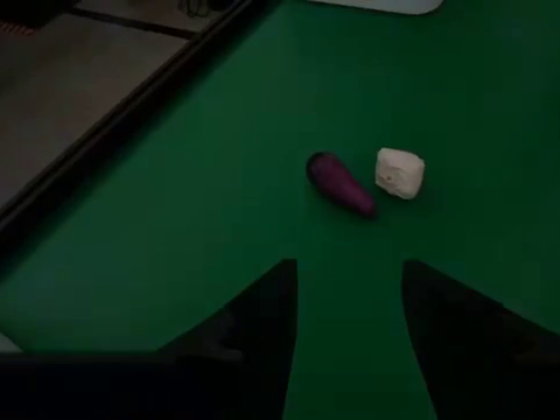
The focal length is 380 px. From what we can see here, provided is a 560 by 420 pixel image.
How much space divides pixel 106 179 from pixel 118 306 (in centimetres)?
11.7

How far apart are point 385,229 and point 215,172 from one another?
0.138 m

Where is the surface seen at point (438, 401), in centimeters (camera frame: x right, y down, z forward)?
(3.4, 4.1, 7.7)

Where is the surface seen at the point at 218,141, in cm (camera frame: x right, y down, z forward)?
(-4.9, -5.6, 31.6)

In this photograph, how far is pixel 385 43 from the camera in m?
0.344

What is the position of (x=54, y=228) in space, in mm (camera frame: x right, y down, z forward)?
(-168, 14, 300)

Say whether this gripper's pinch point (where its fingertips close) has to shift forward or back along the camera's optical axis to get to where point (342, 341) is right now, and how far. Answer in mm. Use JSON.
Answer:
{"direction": "forward", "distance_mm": 95}

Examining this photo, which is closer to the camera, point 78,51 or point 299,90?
point 299,90

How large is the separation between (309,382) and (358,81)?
0.799ft

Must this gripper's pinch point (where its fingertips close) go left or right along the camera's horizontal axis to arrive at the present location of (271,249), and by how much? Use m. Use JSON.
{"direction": "left", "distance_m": 0.026}

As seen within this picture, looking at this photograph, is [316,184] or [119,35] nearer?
[316,184]

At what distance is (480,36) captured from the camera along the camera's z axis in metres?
0.322

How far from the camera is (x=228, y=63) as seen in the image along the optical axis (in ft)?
1.239

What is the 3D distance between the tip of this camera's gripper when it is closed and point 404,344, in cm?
11.0

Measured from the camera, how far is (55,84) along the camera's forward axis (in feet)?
6.697

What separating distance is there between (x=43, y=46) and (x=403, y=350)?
2748 mm

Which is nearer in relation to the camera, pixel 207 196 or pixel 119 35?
pixel 207 196

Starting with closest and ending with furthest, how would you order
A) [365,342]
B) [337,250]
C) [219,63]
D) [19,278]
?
[365,342], [337,250], [19,278], [219,63]

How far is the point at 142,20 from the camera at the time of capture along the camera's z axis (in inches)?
89.33

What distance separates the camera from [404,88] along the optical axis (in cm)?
30.5

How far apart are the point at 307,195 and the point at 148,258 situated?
11.6 cm

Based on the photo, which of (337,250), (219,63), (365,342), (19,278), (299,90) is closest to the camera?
(365,342)

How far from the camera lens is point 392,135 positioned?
10.96 inches

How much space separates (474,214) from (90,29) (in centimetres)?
264.9

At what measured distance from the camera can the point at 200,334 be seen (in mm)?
66

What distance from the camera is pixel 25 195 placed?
0.988ft

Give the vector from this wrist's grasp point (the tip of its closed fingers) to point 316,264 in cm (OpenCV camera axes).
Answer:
(0.2, 1.4, 12.5)
